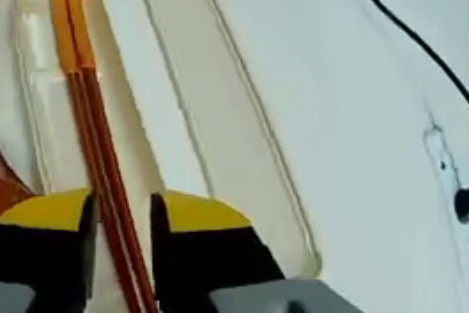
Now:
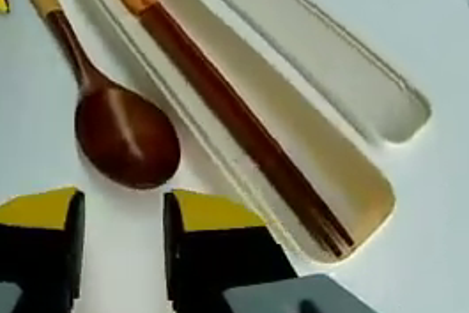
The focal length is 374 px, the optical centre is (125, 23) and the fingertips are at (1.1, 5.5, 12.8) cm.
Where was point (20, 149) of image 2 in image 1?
out of view
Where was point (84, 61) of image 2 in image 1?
out of view
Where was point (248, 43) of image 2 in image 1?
[155, 155]
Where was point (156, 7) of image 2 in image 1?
[88, 71]
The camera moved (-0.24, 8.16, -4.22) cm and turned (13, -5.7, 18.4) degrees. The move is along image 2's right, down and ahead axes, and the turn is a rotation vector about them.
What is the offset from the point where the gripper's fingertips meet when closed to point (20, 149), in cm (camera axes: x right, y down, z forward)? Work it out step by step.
Match in image 1: out of view, so can't triangulate
Estimated depth ≈ 15.5 cm
Right of the camera ≈ -4.7 cm
Down from the camera ≈ 5.6 cm
From the fingertips = (right, down, depth) - fingertips = (-4.7, 5.6, 15.5) - (1.1, 5.5, 12.8) = (-5.8, 0.1, 2.7) cm
Between the fingers? no
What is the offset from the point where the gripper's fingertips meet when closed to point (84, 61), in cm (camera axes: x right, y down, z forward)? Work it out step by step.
Match in image 1: out of view, so can't triangulate
Estimated depth ≈ 19.0 cm
Right of the camera = (x - centre x) * depth / focal length = (84 - 125) * 19.0 / 374 = -2.1 cm
Down from the camera = (y - centre y) * depth / focal length = (61 - 23) * 19.0 / 374 = 1.9 cm
From the fingertips = (right, down, depth) - fingertips = (-2.1, 1.9, 19.0) - (1.1, 5.5, 12.8) = (-3.2, -3.6, 6.2) cm
Between the fingers? no
